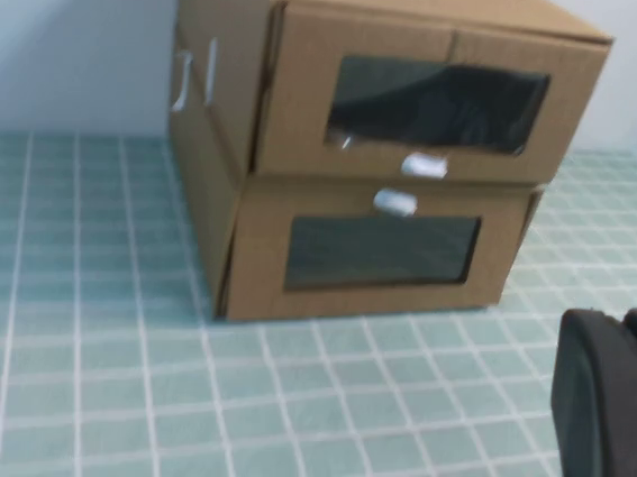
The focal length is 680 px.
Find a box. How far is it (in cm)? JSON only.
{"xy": [353, 56], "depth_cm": 46.1}
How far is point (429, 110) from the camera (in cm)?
50.8
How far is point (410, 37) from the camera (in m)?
0.466
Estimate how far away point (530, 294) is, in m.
0.696
